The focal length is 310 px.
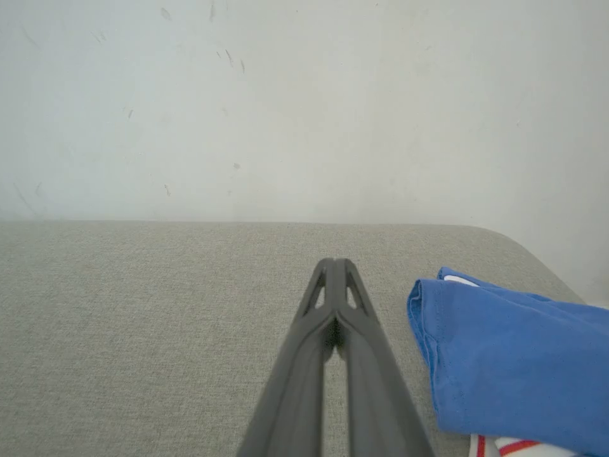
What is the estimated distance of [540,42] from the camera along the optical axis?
409mm

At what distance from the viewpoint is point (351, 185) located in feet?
1.786

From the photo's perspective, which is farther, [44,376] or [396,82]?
[396,82]

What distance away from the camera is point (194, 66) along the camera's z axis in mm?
462

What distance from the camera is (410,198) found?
0.552 metres

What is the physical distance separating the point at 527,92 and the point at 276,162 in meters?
0.413

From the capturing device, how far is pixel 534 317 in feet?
0.735

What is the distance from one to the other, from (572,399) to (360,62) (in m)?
0.449

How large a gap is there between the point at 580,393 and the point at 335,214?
17.13 inches

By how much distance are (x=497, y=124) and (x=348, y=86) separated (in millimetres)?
249

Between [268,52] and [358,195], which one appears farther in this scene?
[358,195]

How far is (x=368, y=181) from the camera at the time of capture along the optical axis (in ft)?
1.768

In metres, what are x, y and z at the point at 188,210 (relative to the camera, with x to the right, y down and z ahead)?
(-0.207, -0.032, 0.584)

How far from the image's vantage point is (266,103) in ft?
1.582

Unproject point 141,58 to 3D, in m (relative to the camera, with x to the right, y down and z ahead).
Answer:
(-0.232, -0.242, 0.461)

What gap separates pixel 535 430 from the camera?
0.166 metres

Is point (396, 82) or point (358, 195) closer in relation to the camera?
point (396, 82)

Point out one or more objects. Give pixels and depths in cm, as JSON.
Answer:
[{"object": "blue shirt", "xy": [534, 368], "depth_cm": 19.6}]
